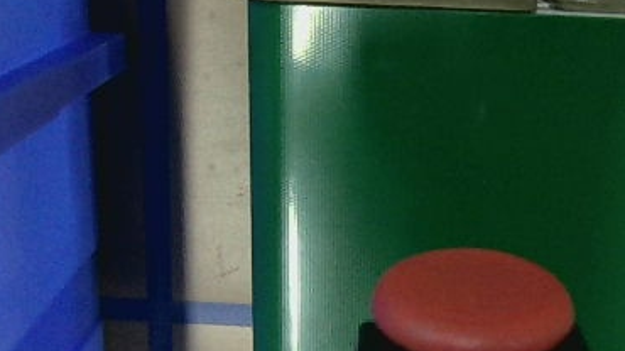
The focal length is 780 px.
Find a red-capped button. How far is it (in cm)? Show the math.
Position in the image: (485, 309)
Edges: (374, 308), (573, 308)
Size in the image = 573 - 374 = 199 px
Physical size ~ 3.8 cm
Depth = focal length * physical size / size in the image = 780 * 3.8 / 199 = 14.9 cm
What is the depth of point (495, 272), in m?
0.161
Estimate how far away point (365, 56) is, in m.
0.215
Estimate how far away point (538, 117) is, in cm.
21.8
